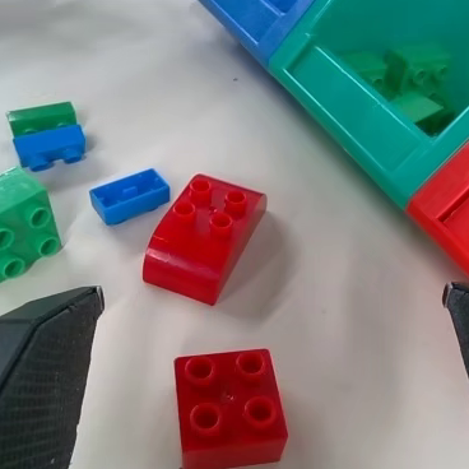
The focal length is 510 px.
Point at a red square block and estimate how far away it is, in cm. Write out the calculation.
Pixel: (231, 408)
Edges: (225, 352), (236, 466)
Size in the image = sqrt((236 - 225)**2 + (466 - 352)**2) = 115 px
Actual size ~ 3.4 cm
Distance from the camera = focal length * actual size / size in the image = 510 * 3.4 / 115 = 15.1 cm
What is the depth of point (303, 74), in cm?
26.0
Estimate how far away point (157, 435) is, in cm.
16.0
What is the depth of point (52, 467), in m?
0.076
